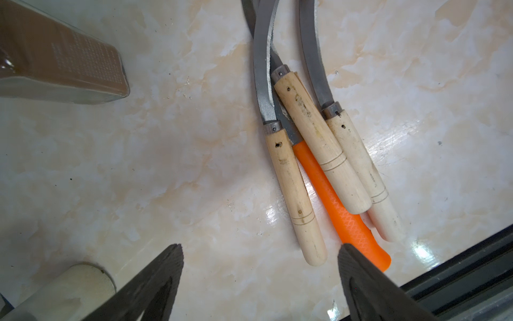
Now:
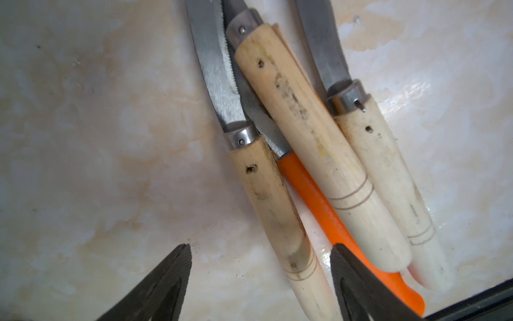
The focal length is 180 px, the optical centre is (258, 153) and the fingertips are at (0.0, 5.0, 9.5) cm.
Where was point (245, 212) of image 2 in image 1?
[268, 182]
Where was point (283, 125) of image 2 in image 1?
[298, 120]
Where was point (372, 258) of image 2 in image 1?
[347, 202]
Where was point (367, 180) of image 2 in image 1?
[342, 153]
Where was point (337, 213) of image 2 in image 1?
[326, 174]
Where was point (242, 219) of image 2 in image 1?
[265, 187]
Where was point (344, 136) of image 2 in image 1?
[330, 129]
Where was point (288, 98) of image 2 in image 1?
[301, 106]
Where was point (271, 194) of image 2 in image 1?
[288, 161]
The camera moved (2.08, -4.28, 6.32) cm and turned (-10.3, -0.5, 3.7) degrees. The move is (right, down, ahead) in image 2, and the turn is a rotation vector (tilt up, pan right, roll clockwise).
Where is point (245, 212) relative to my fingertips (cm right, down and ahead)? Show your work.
In image 1: (268, 182)
Lens distortion: small
With the camera's turn undone = (268, 182) rotated by (10.3, 0.5, -3.7) degrees = (270, 149)
Shift in y = 149 - 212 = -63 px
Pixels from centre = 149 - 153 = -4 px
Depth = (focal length · move down - pixels from centre · move ahead) / shift = (180 · (-4.28) - (-4) · 6.32) / (-63) = (-770.4 - (-25.28)) / (-63) = -745.12 / (-63) = 11.8 cm
Right of the camera ≈ -0.9 cm
Down from the camera ≈ 3.6 cm
From the fingertips = (right, down, depth) - fingertips = (-0.9, 3.6, 11.8) - (0.0, 5.0, 9.5) = (-0.9, -1.4, 2.3) cm
Would closing now pinch that exact spot? no
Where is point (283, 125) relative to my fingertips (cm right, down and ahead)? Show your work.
In image 1: (298, 120)
Lens distortion: small
With the camera's turn undone = (298, 120) rotated by (10.3, 0.5, -3.7) degrees = (298, 82)
Shift in y = 82 - 125 = -43 px
Pixels from centre = 82 - 153 = -71 px
Depth = (focal length · move down - pixels from centre · move ahead) / shift = (180 · (-4.28) - (-71) · 6.32) / (-43) = (-770.4 - (-448.72)) / (-43) = -321.68 / (-43) = 7.5 cm
Right of the camera = (x - centre x) · depth / focal length = (283 - 258) · 7.5 / 180 = 1.0 cm
Down from the camera = (y - centre y) · depth / focal length = (125 - 153) · 7.5 / 180 = -1.2 cm
From the fingertips = (right, down, depth) - fingertips = (1.0, -1.2, 7.5) - (0.0, 5.0, 9.5) = (1.0, -6.2, -2.0) cm
Would closing now pinch that exact spot? no
